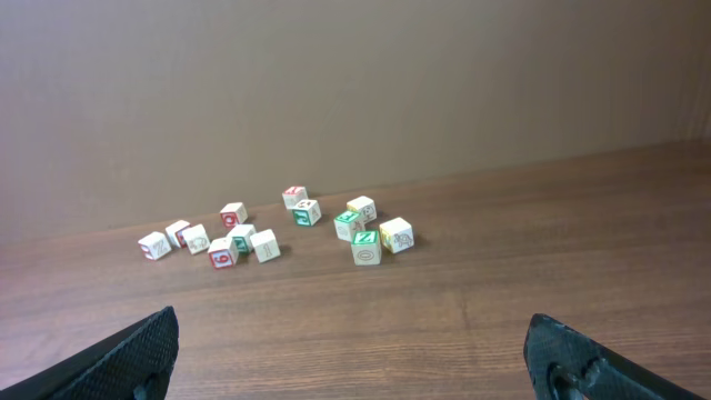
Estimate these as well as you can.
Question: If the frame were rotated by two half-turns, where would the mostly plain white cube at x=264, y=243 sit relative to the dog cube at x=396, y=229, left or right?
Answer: Left

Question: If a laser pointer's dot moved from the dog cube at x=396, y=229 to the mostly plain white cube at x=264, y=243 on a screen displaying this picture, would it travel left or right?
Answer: Left

